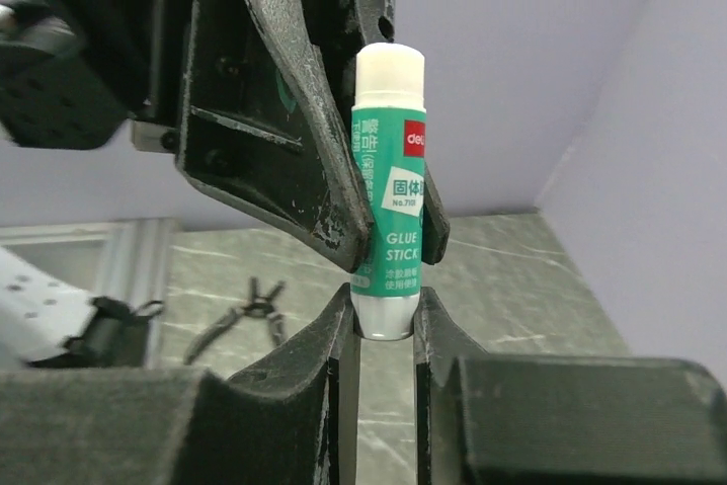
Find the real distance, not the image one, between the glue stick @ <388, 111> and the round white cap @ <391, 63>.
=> About 0.012 meters
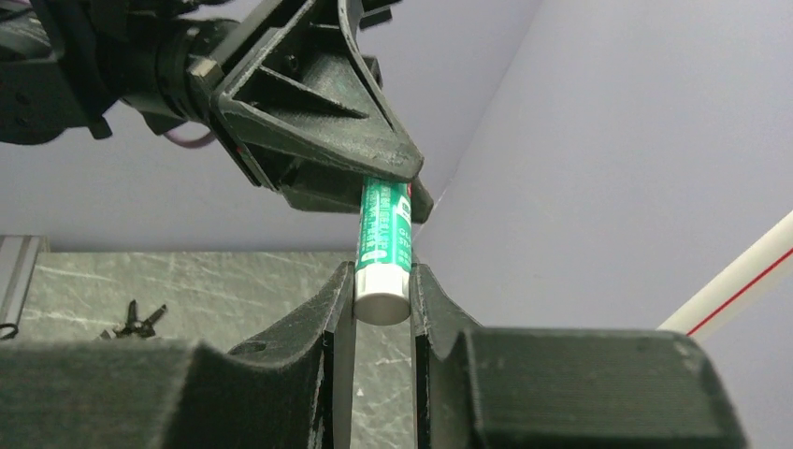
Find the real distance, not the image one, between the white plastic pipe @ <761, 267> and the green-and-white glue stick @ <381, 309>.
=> About 0.278 meters
